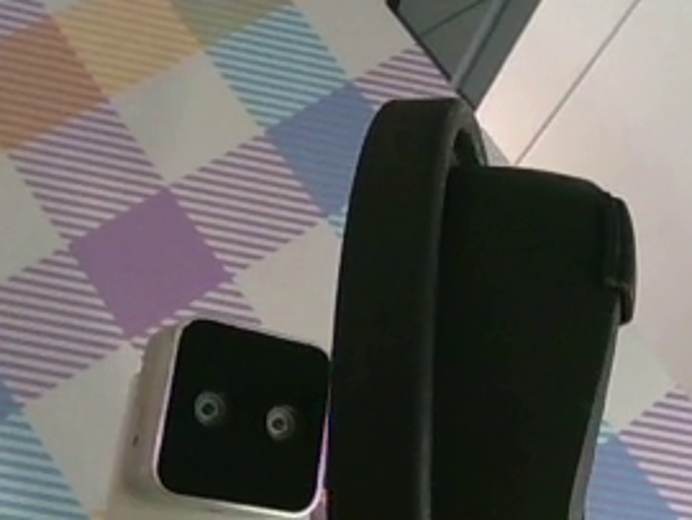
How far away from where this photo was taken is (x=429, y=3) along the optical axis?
3308 millimetres

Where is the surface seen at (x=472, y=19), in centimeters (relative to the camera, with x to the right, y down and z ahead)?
(39.7, -75.2, 312.1)

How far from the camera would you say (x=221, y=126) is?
80.6cm

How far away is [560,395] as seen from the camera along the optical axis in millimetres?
109

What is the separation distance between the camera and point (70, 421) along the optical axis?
716mm

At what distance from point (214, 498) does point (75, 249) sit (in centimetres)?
56.0

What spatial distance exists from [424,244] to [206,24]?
77.0cm

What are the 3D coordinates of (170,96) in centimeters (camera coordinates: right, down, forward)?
(-14.0, -13.1, 80.8)

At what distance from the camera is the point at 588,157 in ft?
8.752

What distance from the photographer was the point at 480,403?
108 millimetres

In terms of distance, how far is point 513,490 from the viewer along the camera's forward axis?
0.106m

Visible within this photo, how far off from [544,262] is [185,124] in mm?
712

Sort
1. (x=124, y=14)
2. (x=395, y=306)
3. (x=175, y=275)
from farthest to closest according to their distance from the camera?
(x=124, y=14) → (x=175, y=275) → (x=395, y=306)

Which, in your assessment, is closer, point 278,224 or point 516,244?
point 516,244

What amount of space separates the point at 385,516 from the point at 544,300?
0.035m

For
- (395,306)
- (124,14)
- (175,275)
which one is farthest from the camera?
(124,14)

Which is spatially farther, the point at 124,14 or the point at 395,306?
the point at 124,14

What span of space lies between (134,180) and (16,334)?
5.72 inches

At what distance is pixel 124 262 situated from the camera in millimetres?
759

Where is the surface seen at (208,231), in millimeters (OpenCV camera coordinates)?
(-105, -22, 776)

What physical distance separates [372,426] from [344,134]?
2.418 ft

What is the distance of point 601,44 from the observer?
2386 mm
